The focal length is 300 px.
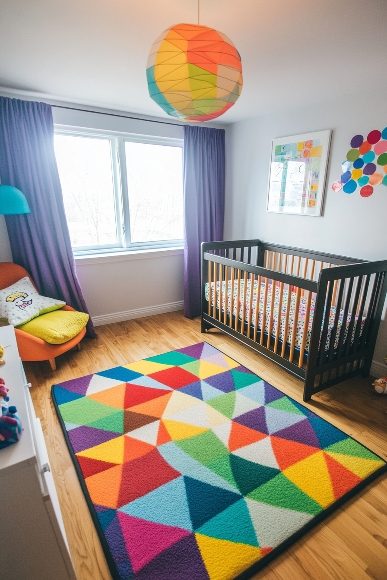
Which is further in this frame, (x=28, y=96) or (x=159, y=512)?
(x=28, y=96)

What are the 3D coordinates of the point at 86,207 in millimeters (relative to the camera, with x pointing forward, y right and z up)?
(3174, -1129, 866)

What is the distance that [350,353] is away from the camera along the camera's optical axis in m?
2.20

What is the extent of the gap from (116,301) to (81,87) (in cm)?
202

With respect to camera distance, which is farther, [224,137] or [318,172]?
[224,137]

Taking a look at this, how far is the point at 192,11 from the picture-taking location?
1.42 m

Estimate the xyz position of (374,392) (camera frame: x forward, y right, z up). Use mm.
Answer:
(2199, 1318, -745)

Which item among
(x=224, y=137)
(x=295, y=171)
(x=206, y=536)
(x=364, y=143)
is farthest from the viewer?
(x=224, y=137)

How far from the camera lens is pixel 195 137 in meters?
3.37

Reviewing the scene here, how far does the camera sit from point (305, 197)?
279 cm

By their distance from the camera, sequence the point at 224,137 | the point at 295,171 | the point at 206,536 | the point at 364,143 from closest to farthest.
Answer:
1. the point at 206,536
2. the point at 364,143
3. the point at 295,171
4. the point at 224,137

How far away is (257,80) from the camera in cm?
219

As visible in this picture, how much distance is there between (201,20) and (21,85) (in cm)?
165

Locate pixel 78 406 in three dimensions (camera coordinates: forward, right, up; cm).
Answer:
(205, -78, -79)

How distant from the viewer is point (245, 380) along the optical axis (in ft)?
7.62

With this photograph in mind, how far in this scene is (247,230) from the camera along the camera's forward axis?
3.56m

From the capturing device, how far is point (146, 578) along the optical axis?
1.13 m

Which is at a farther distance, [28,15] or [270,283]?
[270,283]

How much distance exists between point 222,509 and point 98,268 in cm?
250

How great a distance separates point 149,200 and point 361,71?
2.24m

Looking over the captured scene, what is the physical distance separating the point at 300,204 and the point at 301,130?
66cm

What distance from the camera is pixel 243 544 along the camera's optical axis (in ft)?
4.08

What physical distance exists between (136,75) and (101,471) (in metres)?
2.51
